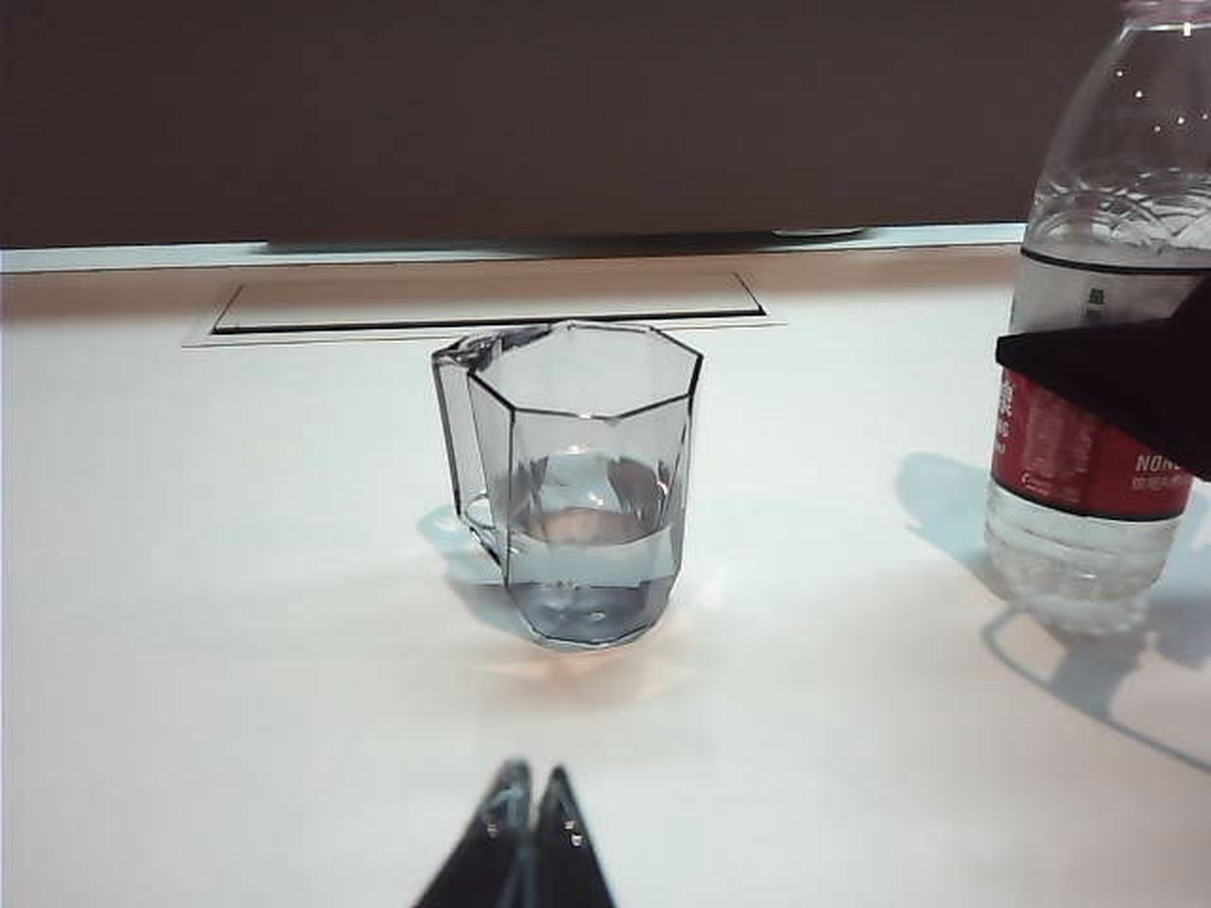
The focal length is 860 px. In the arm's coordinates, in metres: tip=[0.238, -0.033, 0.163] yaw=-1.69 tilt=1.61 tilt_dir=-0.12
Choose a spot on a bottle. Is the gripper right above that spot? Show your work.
Bottle: at (1087, 502)
Spot straight below the gripper: below the image
Gap right in the image ≈ 0.178 m
Gap up in the image ≈ 0.207 m
Image right, in the arm's axes = (cos(yaw), sin(yaw)) = (cos(-1.69), sin(-1.69)) = (-0.119, -0.993)
Image up, in the arm's axes = (-sin(yaw), cos(yaw)) = (0.993, -0.119)
Move = gap right × image right + gap up × image up = 0.178 × (-0.119, -0.993) + 0.207 × (0.993, -0.119) = (0.184, -0.201) m
New position = tip + move = (0.238, -0.033) + (0.184, -0.201) = (0.422, -0.234) m
Length of the move = √(0.184² + (-0.201)²) = 0.273 m
Lined up (within 0.02 m)? 0.273 ≥ 0.02, so no
